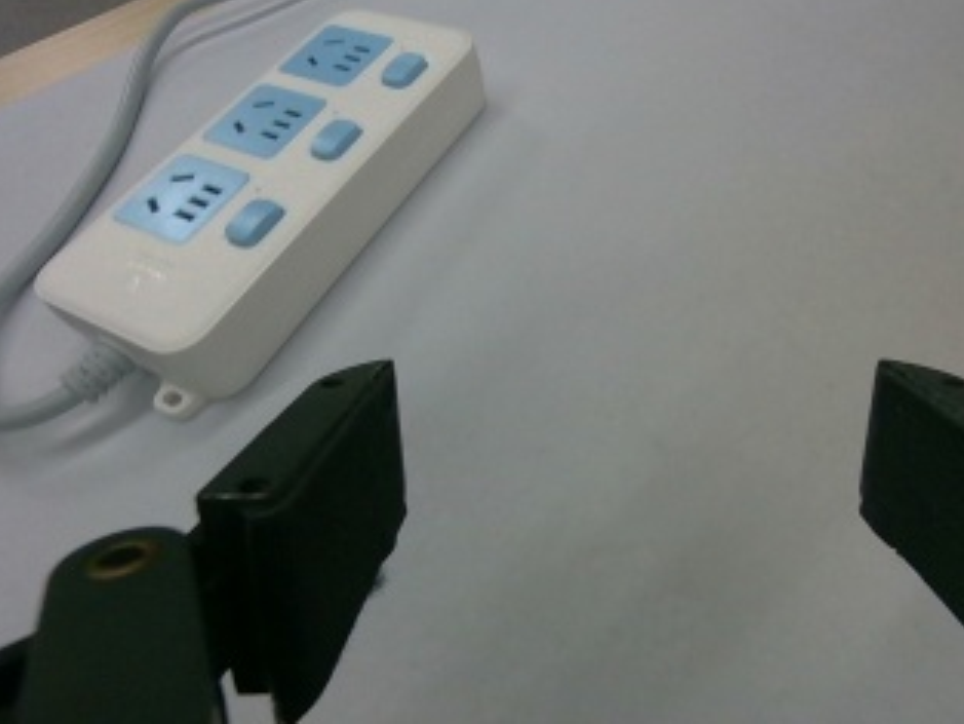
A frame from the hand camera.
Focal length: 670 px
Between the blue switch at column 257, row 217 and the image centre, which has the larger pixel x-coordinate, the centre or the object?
the centre
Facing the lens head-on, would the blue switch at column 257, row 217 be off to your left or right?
right
